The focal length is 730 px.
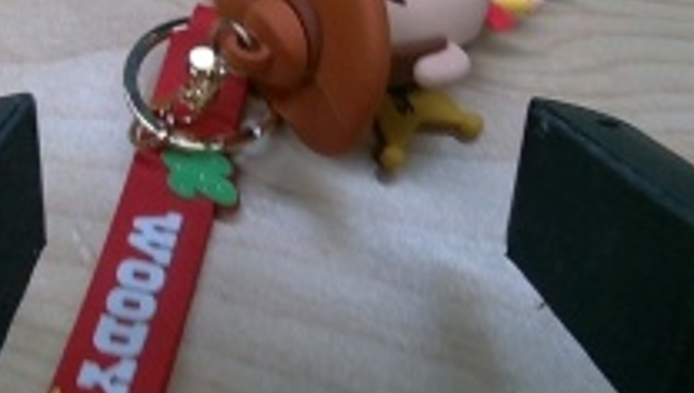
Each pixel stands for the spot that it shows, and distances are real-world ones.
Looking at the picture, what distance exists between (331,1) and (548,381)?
2.64 inches

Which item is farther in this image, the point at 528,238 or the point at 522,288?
the point at 522,288

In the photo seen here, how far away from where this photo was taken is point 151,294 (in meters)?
0.114

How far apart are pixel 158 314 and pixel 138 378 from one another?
1.0cm

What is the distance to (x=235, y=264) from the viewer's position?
4.87 inches

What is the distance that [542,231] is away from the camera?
96mm

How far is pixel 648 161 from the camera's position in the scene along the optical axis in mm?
84

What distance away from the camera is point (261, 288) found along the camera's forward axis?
4.83 inches

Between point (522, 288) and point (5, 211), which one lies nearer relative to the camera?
point (5, 211)

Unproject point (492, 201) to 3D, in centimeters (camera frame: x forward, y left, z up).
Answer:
(13.2, -2.4, 0.0)

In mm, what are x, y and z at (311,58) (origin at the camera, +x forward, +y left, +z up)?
(108, 5, 21)

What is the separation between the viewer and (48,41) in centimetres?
13.8

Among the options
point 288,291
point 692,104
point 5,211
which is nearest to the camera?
point 5,211

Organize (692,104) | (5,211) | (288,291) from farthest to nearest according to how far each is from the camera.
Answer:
(692,104), (288,291), (5,211)

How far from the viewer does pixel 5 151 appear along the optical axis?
7.9cm

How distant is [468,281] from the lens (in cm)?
12.6

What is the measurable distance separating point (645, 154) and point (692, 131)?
0.208 ft

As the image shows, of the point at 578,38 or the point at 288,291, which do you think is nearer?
the point at 288,291

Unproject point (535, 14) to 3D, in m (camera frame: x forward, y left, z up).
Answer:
(0.149, -0.037, 0.036)

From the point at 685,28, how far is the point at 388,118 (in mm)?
64

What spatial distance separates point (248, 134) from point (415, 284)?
38mm

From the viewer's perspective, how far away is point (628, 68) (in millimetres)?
146
